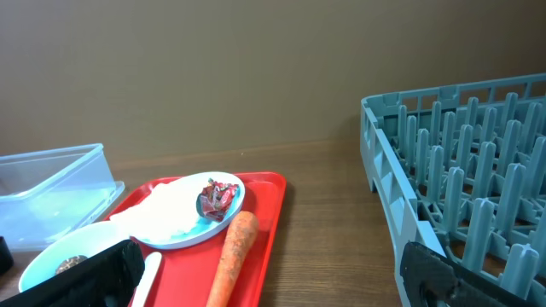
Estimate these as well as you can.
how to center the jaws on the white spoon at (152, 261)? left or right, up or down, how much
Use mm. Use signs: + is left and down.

[155, 206]

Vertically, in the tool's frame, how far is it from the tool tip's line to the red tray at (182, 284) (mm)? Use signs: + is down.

205

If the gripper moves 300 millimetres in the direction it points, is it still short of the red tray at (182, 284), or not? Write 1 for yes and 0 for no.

0

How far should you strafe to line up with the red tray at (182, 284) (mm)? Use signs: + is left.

104

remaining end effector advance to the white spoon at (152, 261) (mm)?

194

